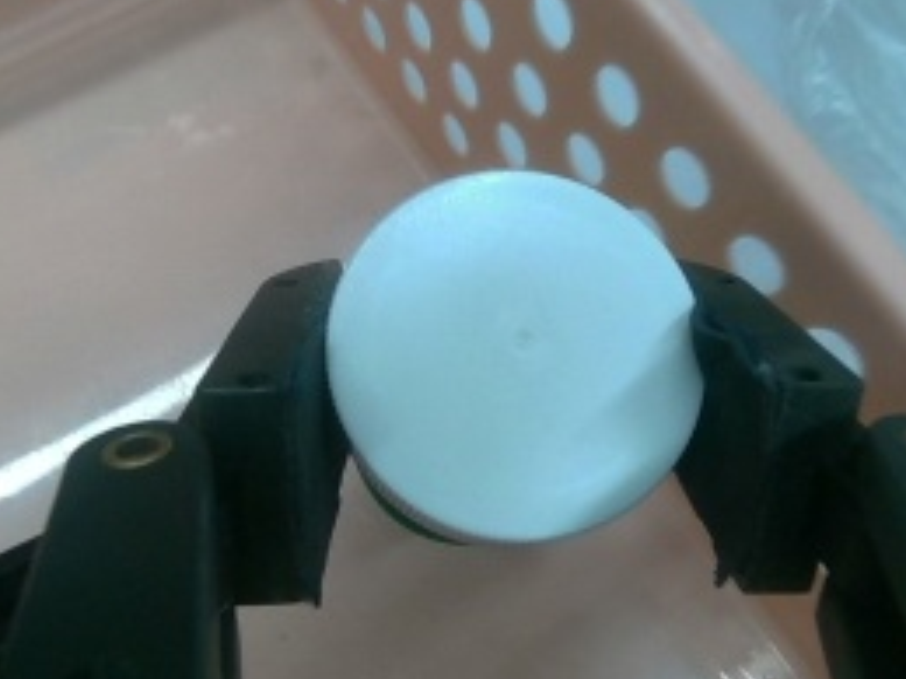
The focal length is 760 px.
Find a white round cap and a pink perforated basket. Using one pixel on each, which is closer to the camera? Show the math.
White round cap: pixel (512, 372), depth ≈ 7.4 cm
Pink perforated basket: pixel (557, 57), depth ≈ 11.2 cm
Depths: 7.4 < 11.2
Closer: white round cap
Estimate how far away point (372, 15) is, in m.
0.158
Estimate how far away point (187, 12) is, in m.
0.180
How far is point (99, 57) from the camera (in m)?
0.175
